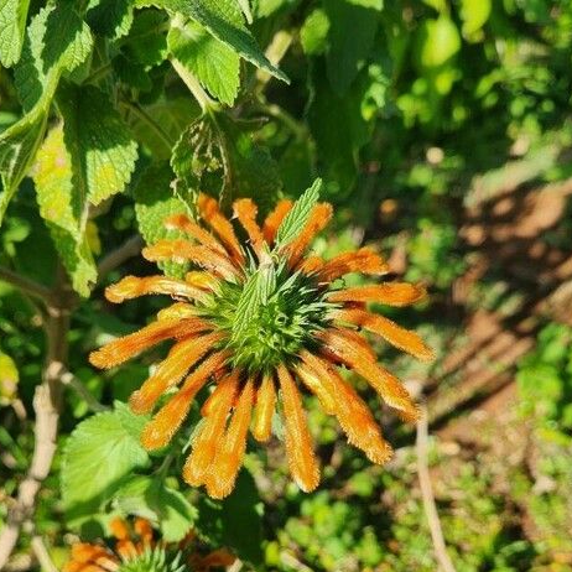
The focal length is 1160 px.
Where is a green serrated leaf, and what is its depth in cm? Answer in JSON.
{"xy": [81, 175], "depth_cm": 29.1}
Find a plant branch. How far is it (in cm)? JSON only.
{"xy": [27, 483], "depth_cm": 48.0}
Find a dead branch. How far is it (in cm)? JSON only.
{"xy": [433, 513], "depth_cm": 67.3}
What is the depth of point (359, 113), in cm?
37.2
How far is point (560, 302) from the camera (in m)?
0.829
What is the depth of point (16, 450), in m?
0.648
